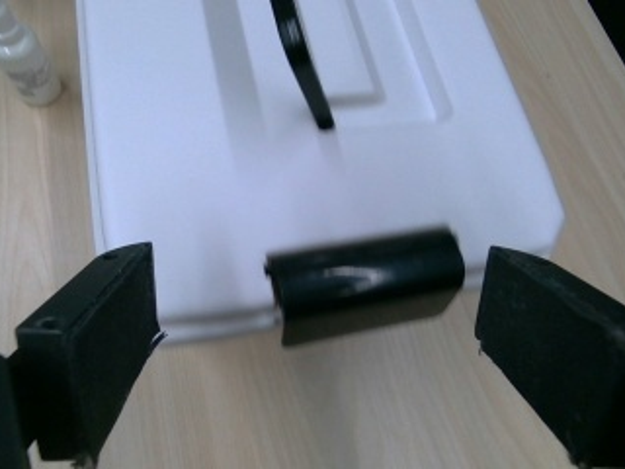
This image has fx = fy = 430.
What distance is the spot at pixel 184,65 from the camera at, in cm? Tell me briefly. The distance between the lens and the spot at pixel 184,65 is 15.9 cm.
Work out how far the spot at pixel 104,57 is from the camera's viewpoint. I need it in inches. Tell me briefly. The distance from the camera to the spot at pixel 104,57 is 6.0 in.
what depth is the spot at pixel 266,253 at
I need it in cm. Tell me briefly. In this image, the depth of the spot at pixel 266,253 is roughly 14.3 cm.
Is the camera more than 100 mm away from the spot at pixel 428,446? Yep
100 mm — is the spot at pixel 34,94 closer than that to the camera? Nope
